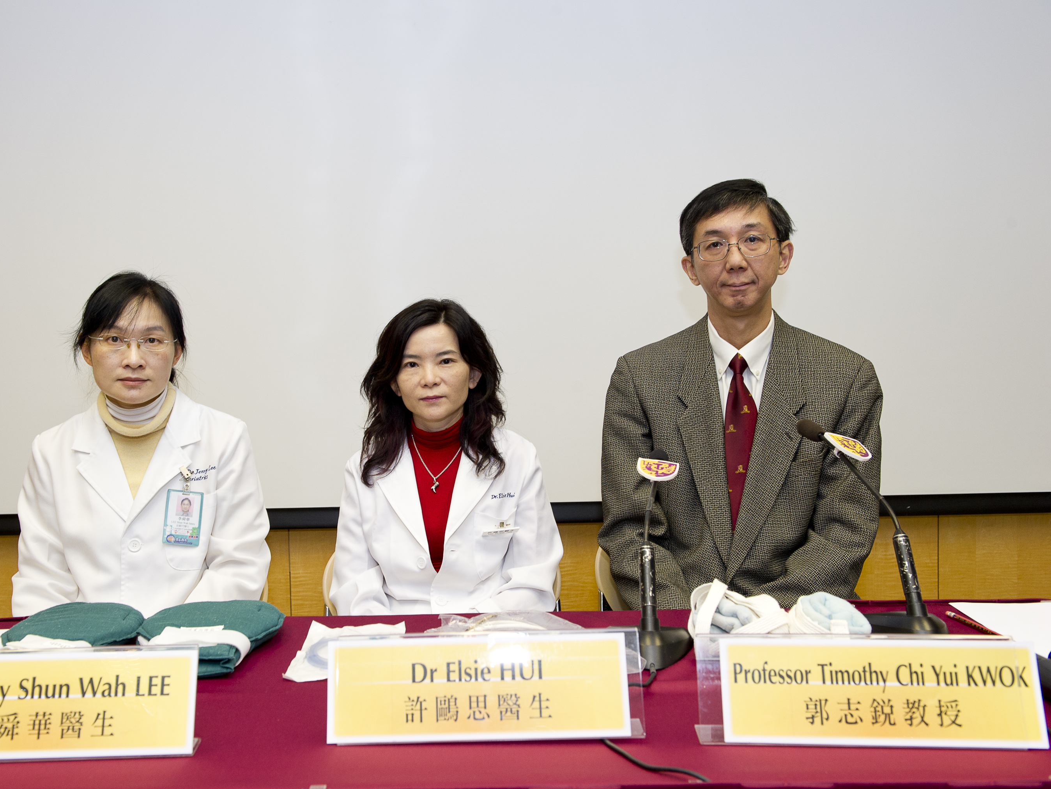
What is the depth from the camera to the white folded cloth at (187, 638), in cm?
117.8
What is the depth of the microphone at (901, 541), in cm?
118.2
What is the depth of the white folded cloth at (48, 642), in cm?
112.8
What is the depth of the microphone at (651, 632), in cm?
117.5
